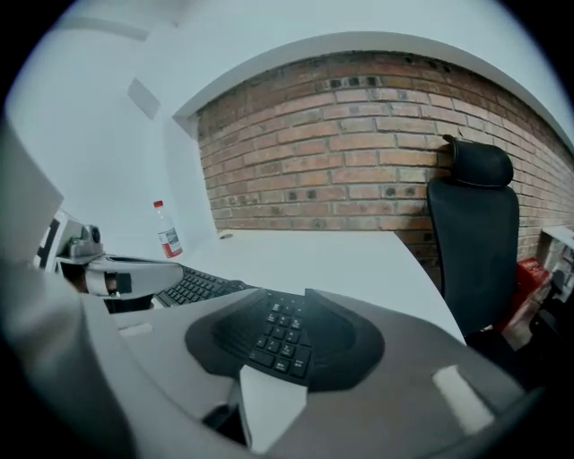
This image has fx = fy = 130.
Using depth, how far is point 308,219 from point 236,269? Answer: ~33.3 cm
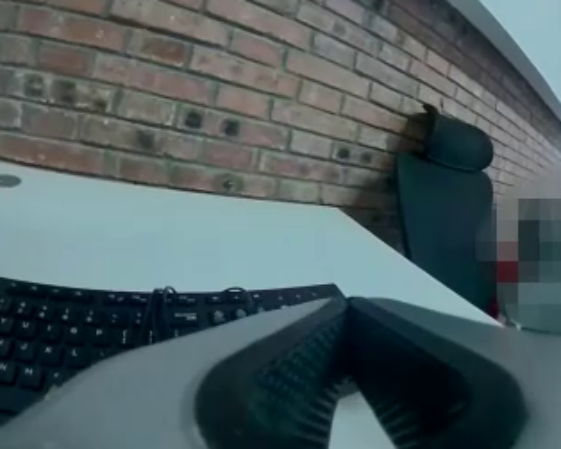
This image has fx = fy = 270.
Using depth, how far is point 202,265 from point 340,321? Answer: ~27.5 cm
